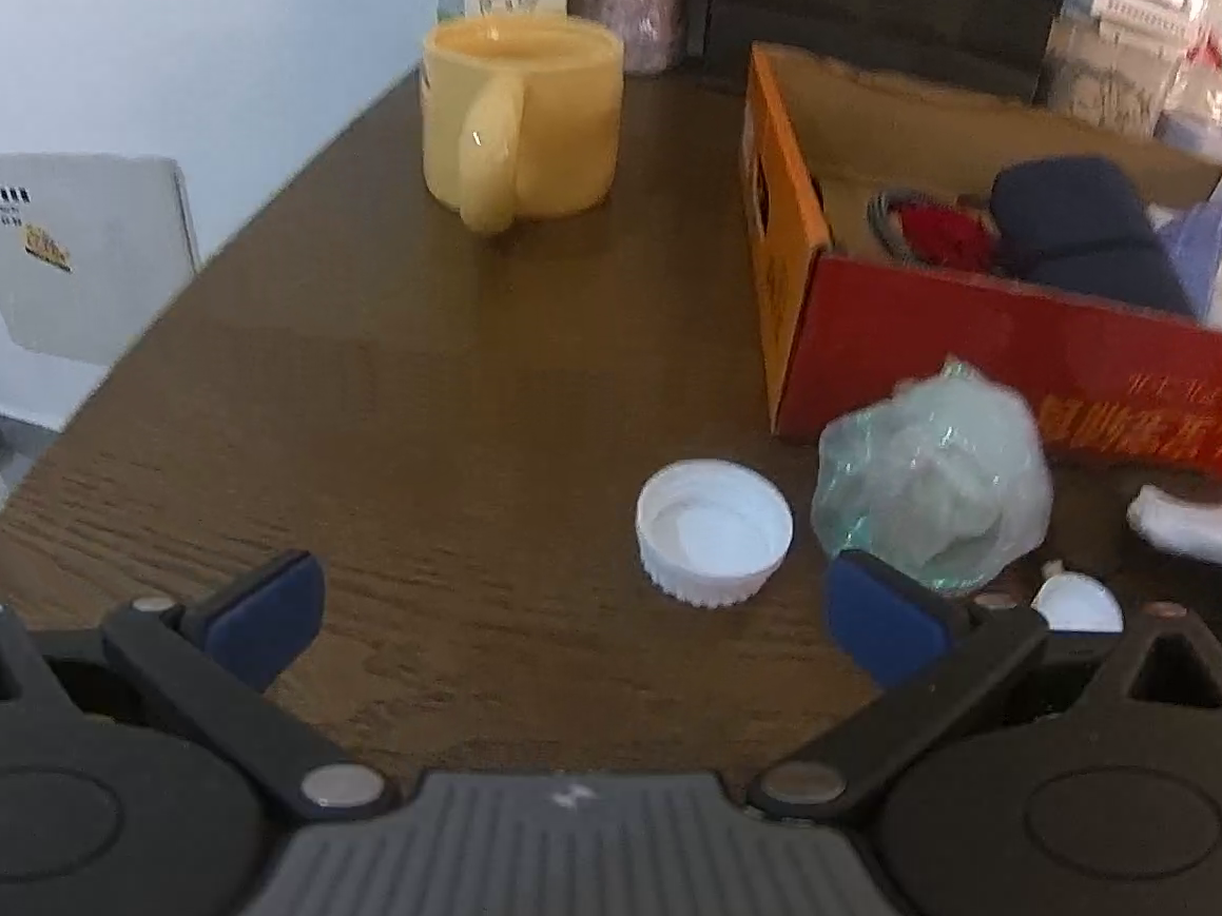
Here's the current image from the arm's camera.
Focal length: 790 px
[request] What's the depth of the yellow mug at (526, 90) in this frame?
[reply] 12.6 in.
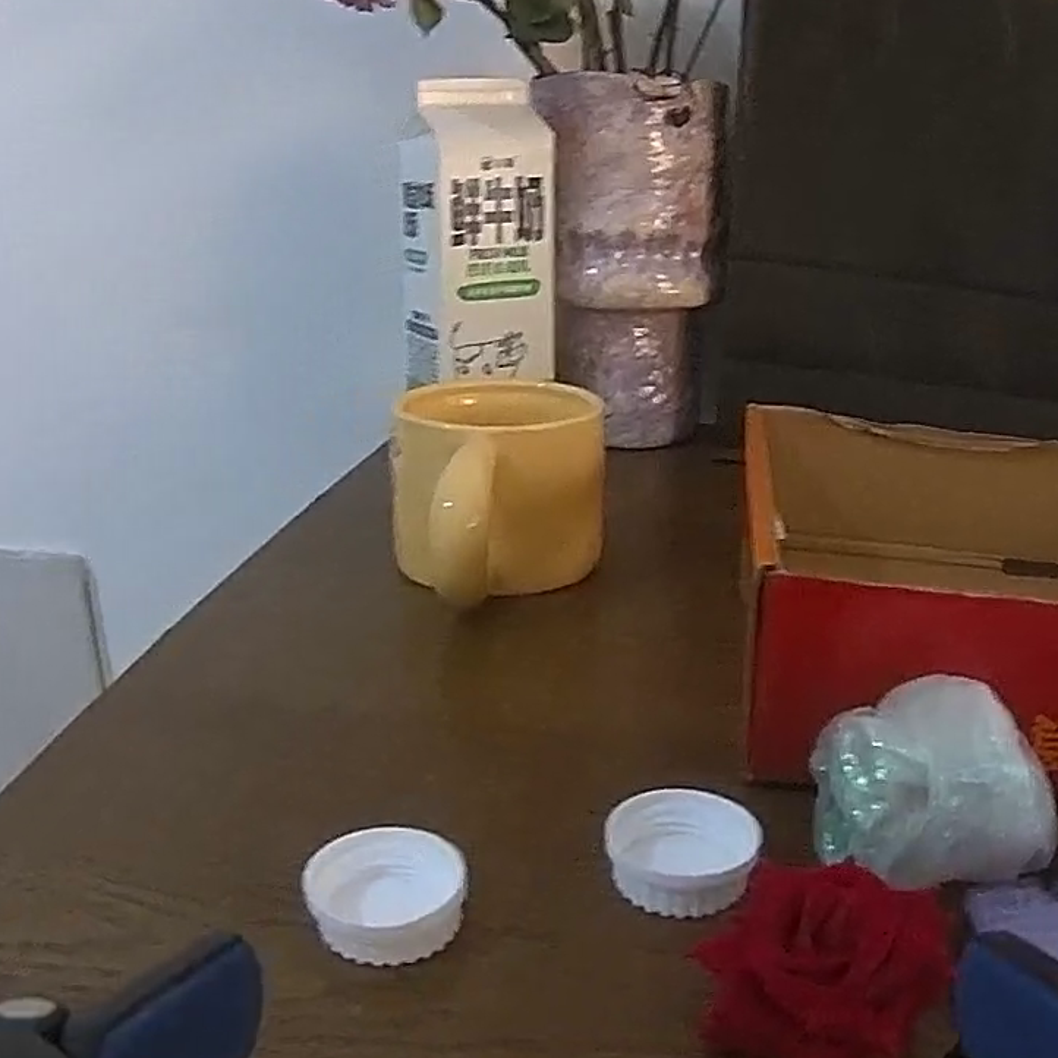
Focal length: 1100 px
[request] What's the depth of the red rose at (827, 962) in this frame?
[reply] 9.1 in.
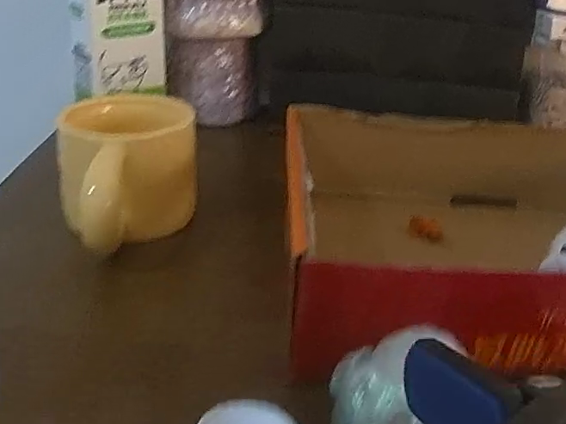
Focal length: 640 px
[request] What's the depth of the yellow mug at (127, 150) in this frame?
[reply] 15.8 in.
